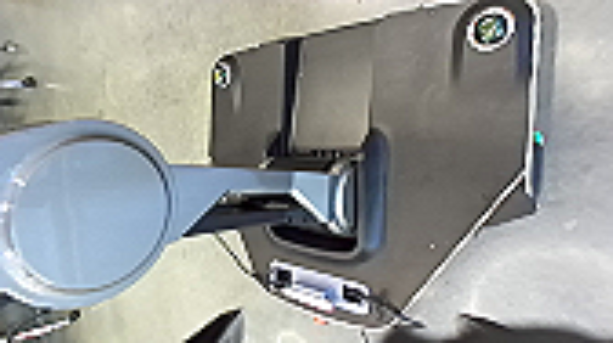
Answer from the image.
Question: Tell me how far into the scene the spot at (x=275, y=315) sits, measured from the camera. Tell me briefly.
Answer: About 114.8 centimetres.

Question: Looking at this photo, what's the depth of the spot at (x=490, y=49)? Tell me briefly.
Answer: Estimated at 44.7 centimetres.

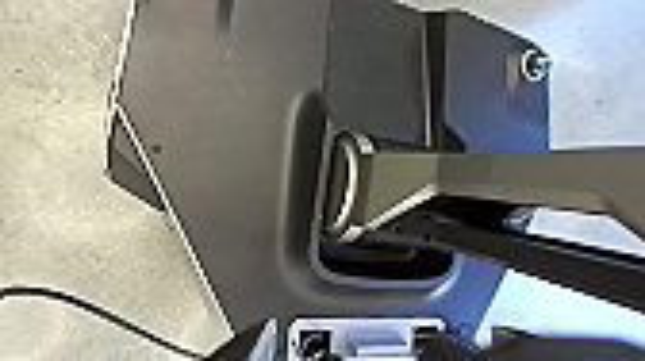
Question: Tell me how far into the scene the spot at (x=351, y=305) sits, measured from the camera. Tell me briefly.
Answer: About 43.1 centimetres.

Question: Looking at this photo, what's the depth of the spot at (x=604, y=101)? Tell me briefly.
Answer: Estimated at 111.1 centimetres.

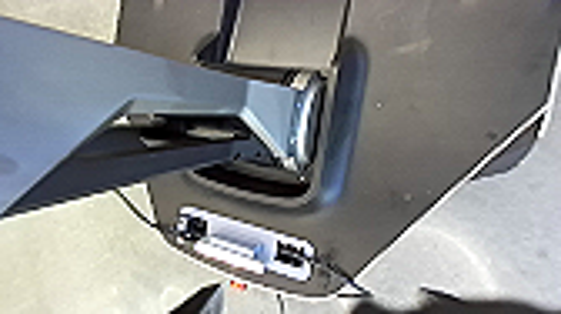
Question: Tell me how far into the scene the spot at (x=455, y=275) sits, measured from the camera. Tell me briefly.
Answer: About 61.2 centimetres.

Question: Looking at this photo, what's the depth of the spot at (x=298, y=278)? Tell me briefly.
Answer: Estimated at 39.7 centimetres.

